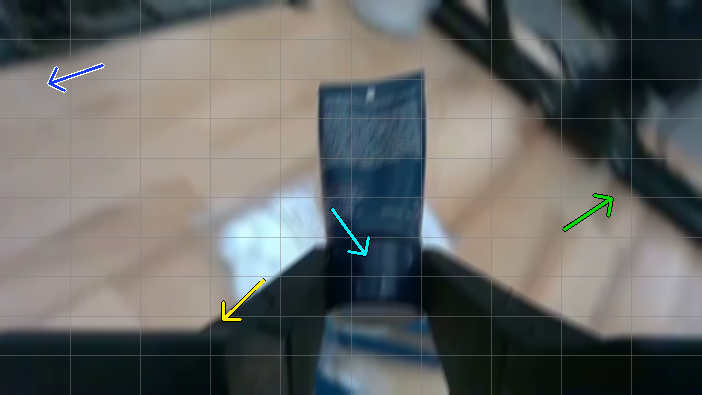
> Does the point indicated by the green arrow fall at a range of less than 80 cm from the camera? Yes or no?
Yes.
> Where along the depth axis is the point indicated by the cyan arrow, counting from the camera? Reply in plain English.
I'd say 9.6 cm.
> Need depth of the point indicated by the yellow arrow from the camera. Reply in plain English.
Maybe 6.2 cm.
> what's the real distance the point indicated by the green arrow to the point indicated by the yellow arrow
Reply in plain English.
About 45.8 cm.
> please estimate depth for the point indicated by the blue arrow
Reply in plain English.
Its depth is about 27.0 cm.
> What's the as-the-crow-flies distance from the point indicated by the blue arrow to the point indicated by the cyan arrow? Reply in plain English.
Just about 30.9 cm.
